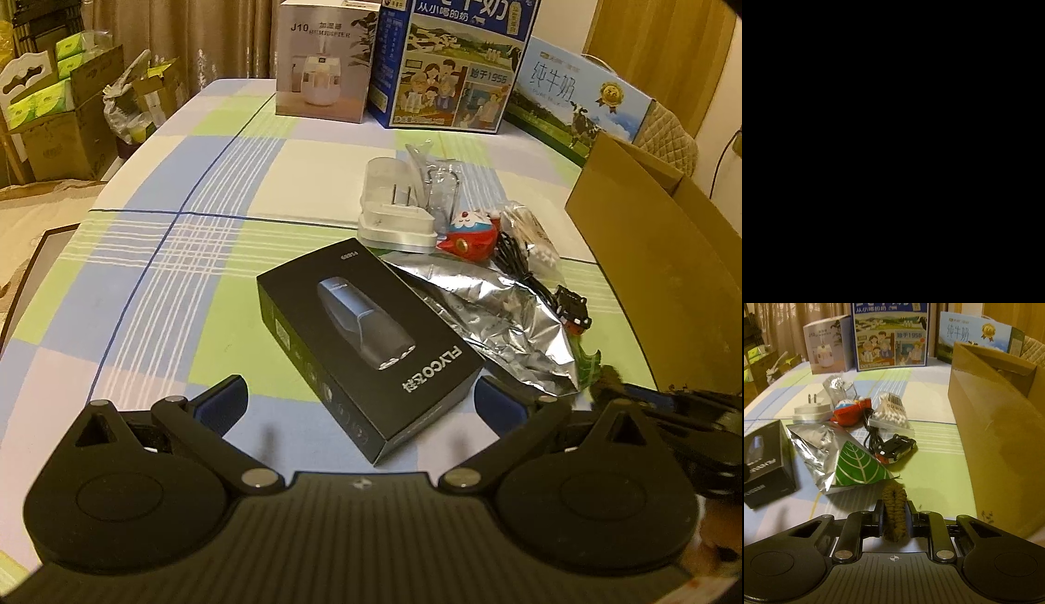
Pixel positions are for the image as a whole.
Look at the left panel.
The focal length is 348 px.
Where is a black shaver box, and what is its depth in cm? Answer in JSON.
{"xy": [365, 343], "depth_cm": 18.8}
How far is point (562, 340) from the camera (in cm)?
20.9
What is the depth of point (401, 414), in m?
0.164
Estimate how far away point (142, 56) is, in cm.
75.0
